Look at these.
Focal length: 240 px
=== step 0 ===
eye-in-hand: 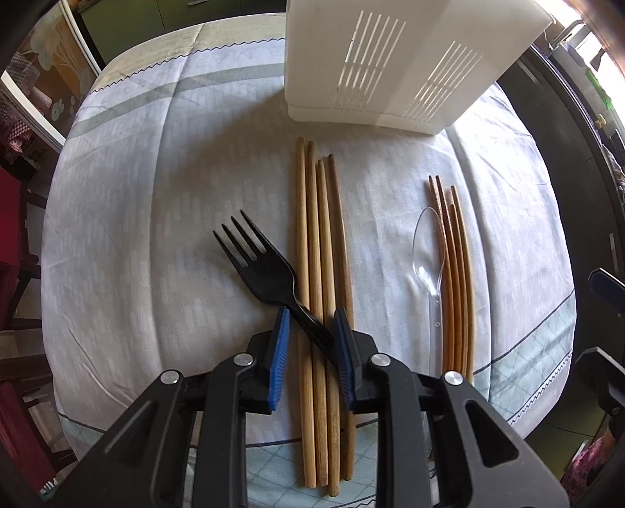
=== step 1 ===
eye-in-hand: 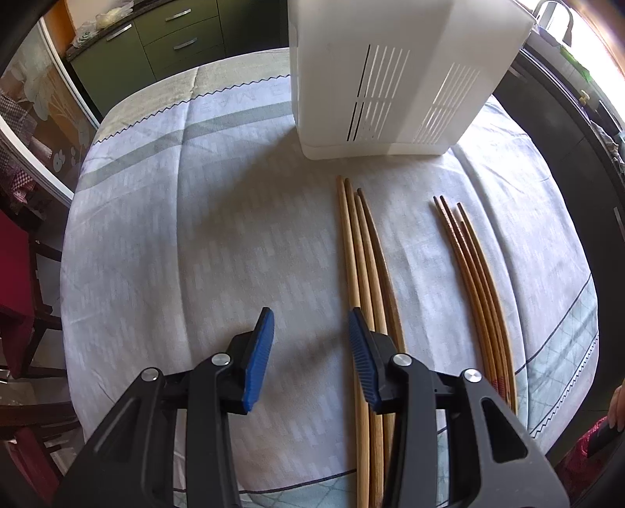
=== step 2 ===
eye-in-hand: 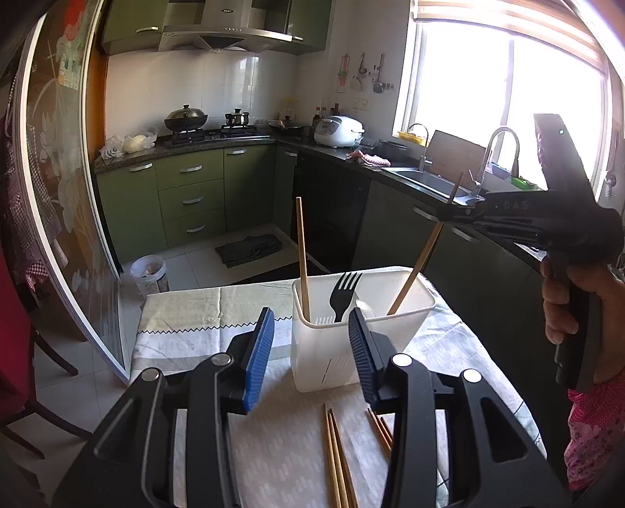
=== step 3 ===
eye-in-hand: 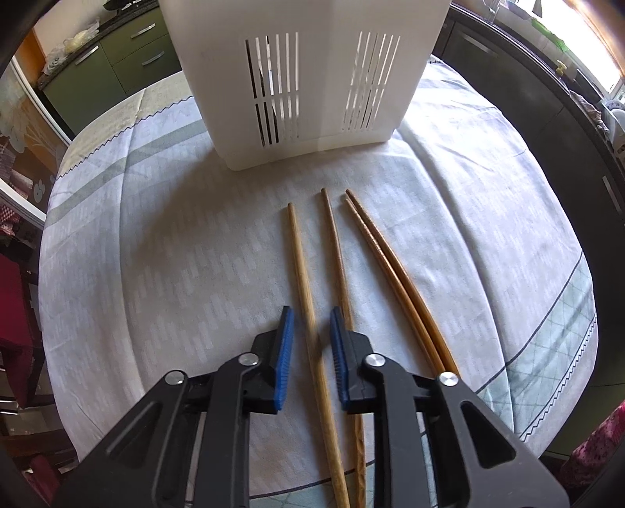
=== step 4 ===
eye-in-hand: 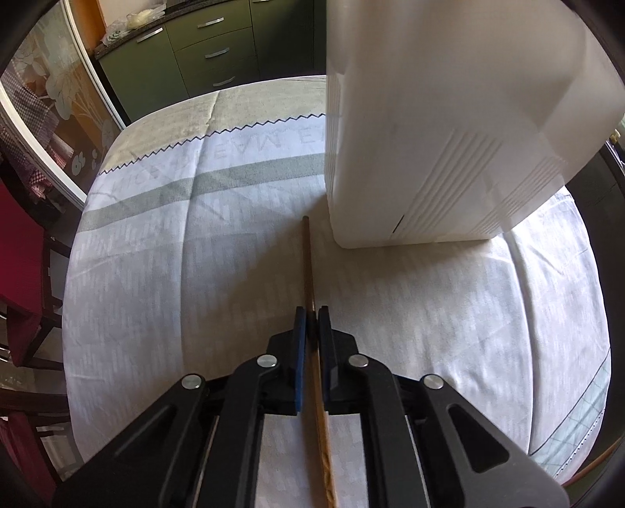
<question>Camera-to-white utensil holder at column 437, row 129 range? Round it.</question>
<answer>6 cm</answer>
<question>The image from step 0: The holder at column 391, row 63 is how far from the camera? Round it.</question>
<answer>10 cm</answer>
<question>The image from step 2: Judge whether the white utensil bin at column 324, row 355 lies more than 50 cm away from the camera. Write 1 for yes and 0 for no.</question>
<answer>0</answer>
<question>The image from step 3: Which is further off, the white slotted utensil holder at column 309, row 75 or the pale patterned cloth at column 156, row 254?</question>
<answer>The pale patterned cloth</answer>
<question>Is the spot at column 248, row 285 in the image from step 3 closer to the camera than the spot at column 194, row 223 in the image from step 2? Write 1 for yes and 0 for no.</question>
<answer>1</answer>
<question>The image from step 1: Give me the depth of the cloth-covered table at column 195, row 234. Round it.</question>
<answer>15 cm</answer>
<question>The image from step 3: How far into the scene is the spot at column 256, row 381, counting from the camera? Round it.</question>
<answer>7 cm</answer>
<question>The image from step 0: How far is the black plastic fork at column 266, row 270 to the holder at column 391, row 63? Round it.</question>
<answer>14 cm</answer>
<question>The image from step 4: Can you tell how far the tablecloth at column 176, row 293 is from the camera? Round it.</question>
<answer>13 cm</answer>
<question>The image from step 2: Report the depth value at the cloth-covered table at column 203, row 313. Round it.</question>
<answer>37 cm</answer>
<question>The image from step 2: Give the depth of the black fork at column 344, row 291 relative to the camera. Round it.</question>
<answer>25 cm</answer>
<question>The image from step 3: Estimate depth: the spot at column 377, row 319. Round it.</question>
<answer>13 cm</answer>
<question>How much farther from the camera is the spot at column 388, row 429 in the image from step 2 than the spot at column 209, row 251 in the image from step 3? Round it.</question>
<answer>10 cm</answer>
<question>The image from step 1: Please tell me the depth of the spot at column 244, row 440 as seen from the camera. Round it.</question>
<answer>11 cm</answer>
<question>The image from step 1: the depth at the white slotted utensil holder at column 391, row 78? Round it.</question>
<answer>10 cm</answer>
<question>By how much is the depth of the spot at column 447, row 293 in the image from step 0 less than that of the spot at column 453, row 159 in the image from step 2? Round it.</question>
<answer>98 cm</answer>
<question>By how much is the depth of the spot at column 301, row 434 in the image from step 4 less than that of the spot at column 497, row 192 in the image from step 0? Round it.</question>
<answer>6 cm</answer>
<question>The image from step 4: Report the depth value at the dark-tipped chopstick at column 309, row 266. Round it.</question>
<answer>14 cm</answer>
